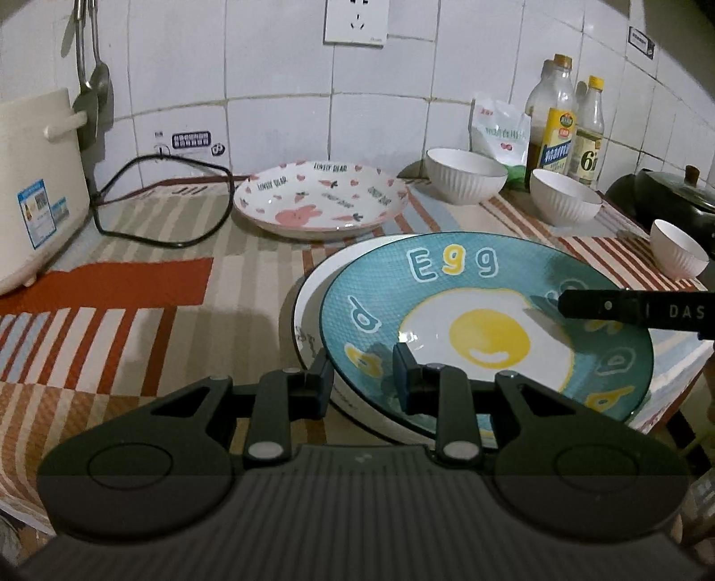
Say the depth of point column 355, row 366. Use cm. Digits only.

15.4

Does point column 274, row 259 lie farther from the camera than point column 590, row 162? True or false?

False.

Looking at this photo, what's the depth of point column 559, row 99? Use cm. Digits only.

42.3

hey which is further back, point column 519, row 285 or point column 420, row 452

point column 519, row 285

Distance from camera to point column 139, row 335: does it exceed 30 centimetres? True or false?

False.

